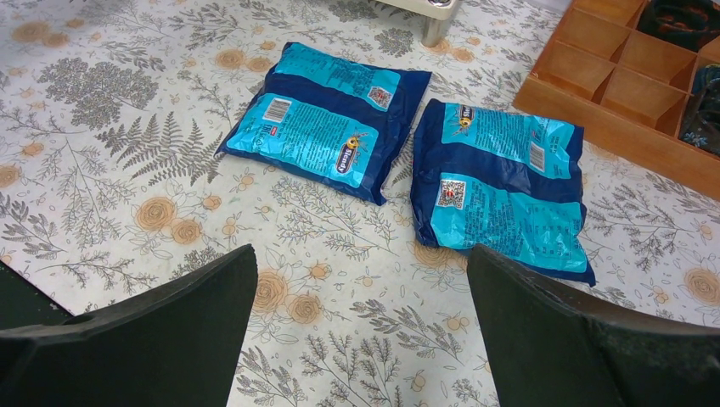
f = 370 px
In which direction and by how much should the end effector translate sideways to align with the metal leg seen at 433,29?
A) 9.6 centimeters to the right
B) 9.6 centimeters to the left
A
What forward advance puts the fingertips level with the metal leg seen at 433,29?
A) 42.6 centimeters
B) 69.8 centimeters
A
